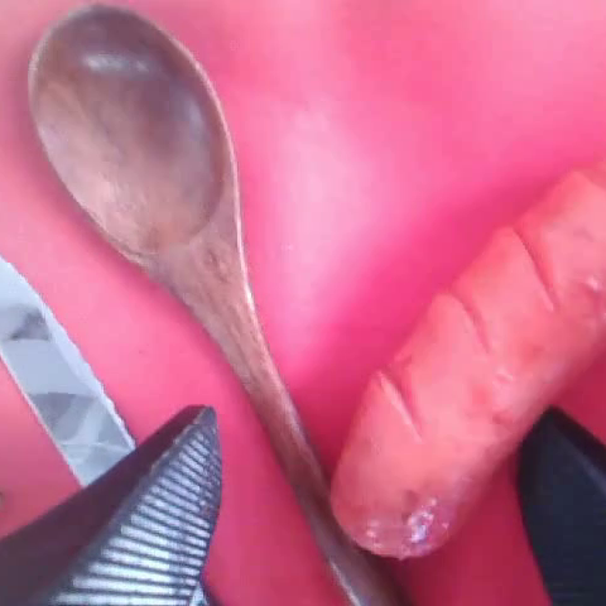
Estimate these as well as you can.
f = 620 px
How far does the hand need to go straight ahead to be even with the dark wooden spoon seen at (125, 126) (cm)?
About 3.1 centimetres.
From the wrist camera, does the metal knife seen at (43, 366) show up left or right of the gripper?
left
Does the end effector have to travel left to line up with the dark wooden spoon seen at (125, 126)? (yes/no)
yes
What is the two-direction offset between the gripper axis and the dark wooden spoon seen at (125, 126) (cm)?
You'd move 4.9 centimetres to the left and 5.6 centimetres up.
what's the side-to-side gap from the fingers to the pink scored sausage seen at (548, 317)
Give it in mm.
29 millimetres to the right, roughly.
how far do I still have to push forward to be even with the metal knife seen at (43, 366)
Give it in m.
0.026 metres from the fingertips.
